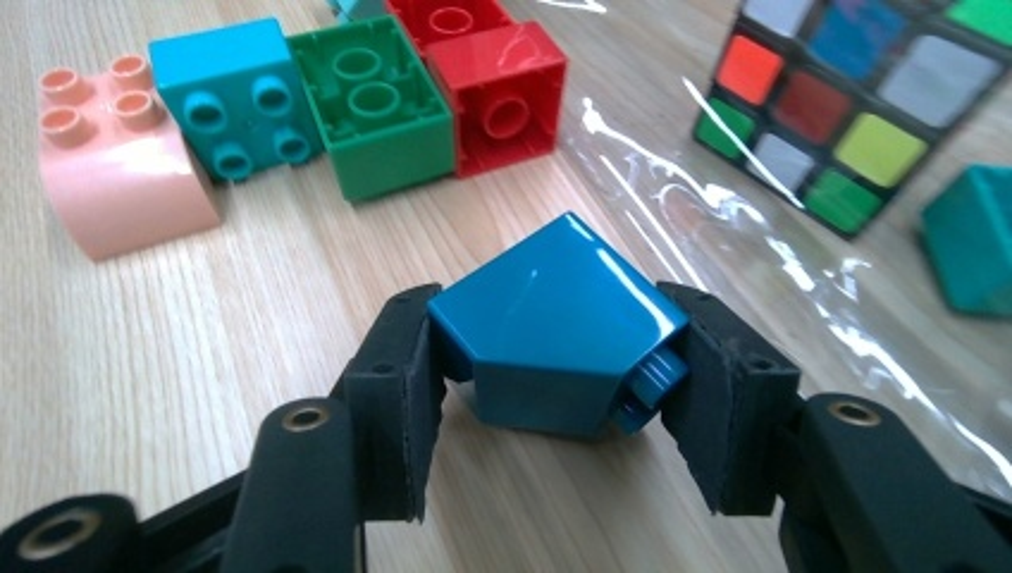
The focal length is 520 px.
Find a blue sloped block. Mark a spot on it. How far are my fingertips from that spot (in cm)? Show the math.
Where the fingertips would meet: at (546, 316), depth ≈ 11.2 cm
Blue sloped block: at (554, 333), depth ≈ 7.6 cm
Ahead = object depth - fingertip depth = 7.6 - 11.2 = -3.6 cm
Right of the fingertips ≈ -0.2 cm
Down from the fingertips ≈ 0.0 cm
Straight-line distance = sqrt(ahead^2 + right^2 + down^2) = sqrt((-3.6)^2 + (-0.2)^2 + 0.0^2) = 3.6 cm
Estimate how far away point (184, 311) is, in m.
0.125
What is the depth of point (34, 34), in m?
0.177
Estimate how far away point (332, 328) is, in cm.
12.4
